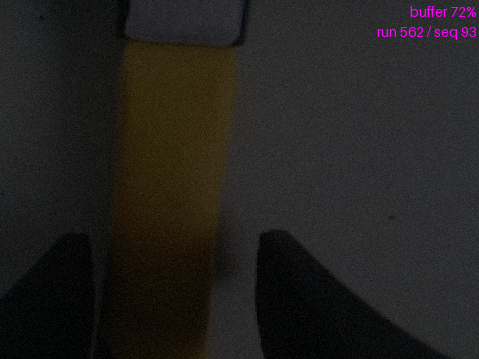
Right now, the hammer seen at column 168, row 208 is 0.020 m from the gripper tips.
